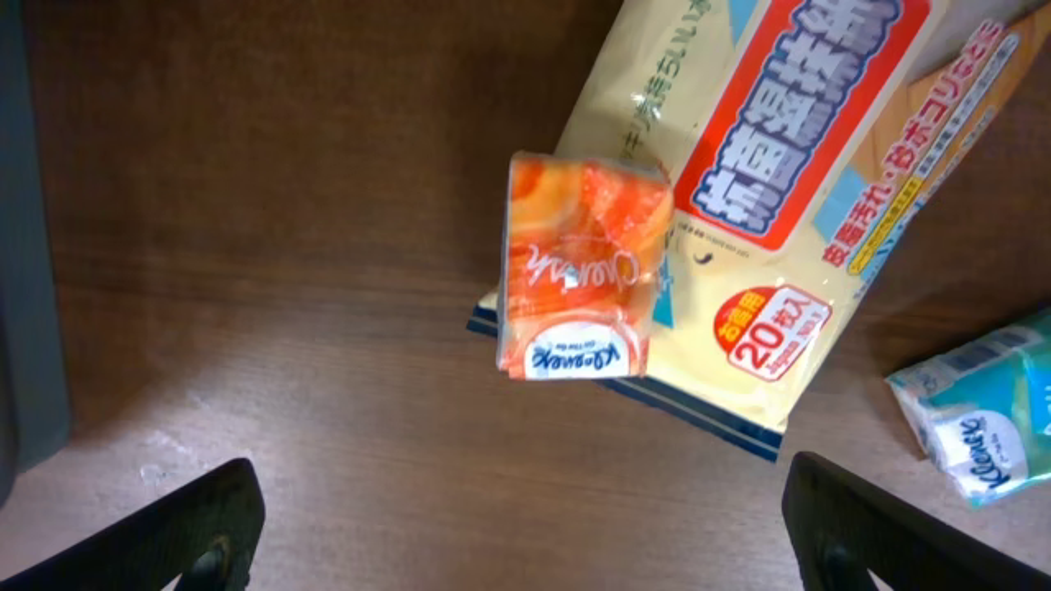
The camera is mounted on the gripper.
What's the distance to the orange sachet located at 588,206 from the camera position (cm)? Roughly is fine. That's 17 centimetres.
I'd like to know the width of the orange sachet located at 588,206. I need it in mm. 53 millimetres
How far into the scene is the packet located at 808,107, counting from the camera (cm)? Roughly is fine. Approximately 17 centimetres.
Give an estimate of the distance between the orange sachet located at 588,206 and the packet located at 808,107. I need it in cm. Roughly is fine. It's about 8 centimetres.
